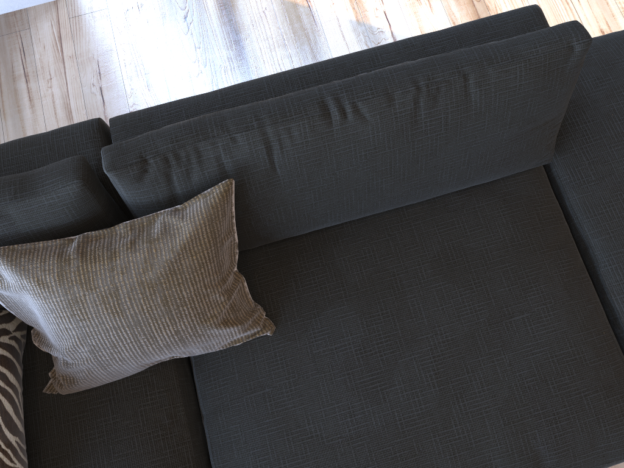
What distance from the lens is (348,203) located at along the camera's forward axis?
46.0 inches

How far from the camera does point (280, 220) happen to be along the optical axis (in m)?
1.15

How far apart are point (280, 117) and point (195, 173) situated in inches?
7.5

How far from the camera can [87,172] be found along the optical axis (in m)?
0.99

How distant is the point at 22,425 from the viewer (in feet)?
3.62

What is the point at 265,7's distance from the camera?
1.88 metres

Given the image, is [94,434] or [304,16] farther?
[304,16]

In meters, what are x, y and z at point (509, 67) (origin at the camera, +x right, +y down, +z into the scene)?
(0.37, -0.33, 1.02)

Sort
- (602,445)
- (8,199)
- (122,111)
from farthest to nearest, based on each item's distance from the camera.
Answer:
(122,111) → (602,445) → (8,199)

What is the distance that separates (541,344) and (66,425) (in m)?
1.04

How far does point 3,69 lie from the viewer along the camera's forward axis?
6.08 ft

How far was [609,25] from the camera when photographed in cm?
181

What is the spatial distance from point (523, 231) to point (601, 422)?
0.44 m

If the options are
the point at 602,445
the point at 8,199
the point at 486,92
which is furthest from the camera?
the point at 602,445

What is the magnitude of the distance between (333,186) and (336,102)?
0.59 ft

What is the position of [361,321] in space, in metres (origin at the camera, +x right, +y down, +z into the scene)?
(0.11, 0.18, 1.20)

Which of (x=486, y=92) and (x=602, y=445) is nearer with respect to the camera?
(x=486, y=92)

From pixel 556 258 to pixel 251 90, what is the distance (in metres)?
0.78

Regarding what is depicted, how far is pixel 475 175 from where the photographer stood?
1.20 meters

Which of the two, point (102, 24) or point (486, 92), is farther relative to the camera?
point (102, 24)

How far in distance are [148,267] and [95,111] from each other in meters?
1.02

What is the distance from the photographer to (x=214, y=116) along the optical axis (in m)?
1.02

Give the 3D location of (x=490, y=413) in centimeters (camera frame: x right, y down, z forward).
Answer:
(38, 36, 114)
